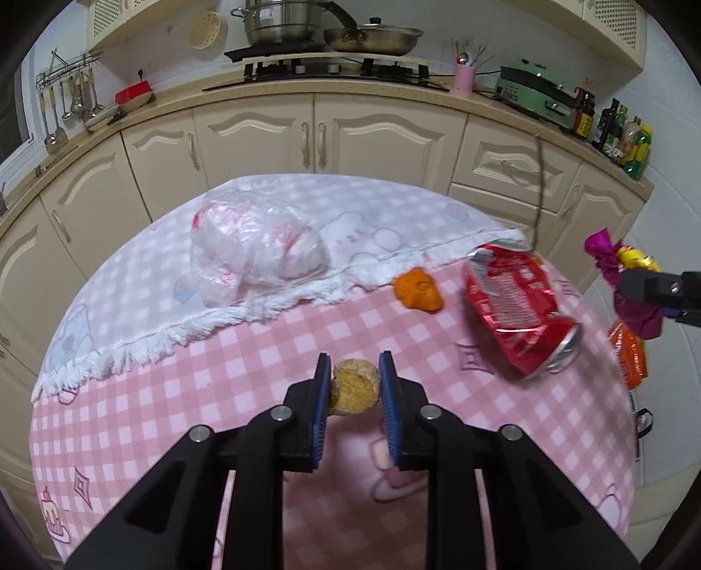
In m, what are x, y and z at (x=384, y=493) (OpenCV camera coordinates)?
(0.017, 0.106, 0.113)

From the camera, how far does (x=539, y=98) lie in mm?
520

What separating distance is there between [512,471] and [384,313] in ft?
0.473

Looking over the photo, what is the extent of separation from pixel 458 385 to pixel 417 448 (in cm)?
10.1

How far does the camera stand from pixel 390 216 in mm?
259

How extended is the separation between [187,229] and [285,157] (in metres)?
0.585

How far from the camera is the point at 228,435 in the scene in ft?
0.232

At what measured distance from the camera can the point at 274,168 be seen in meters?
0.746

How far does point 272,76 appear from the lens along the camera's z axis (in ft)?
2.033

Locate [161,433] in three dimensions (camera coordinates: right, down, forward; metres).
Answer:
(-0.118, 0.087, 0.119)

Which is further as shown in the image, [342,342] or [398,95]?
[398,95]

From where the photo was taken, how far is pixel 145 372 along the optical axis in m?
0.142

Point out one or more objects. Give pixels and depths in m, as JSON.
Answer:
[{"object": "brown food scrap", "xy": [354, 386], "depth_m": 0.110}, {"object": "pink checked table", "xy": [184, 386], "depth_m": 0.142}]

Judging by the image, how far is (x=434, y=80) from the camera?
808 mm

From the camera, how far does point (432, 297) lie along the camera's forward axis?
186 millimetres

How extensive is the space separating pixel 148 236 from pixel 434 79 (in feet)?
3.765

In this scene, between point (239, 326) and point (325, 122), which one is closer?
point (239, 326)

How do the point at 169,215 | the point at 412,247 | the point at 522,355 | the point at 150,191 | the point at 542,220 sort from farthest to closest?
the point at 150,191 > the point at 542,220 > the point at 169,215 > the point at 412,247 > the point at 522,355
